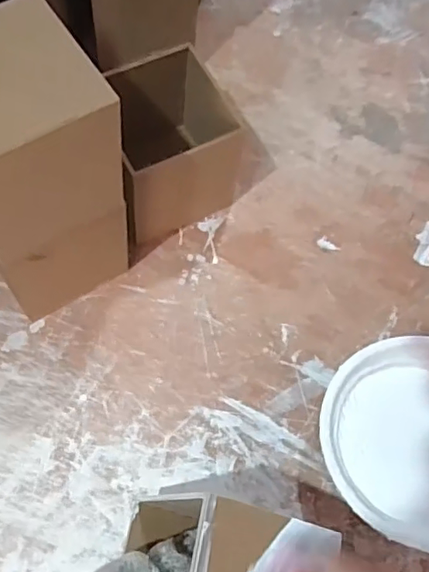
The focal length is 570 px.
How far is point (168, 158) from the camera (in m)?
0.497
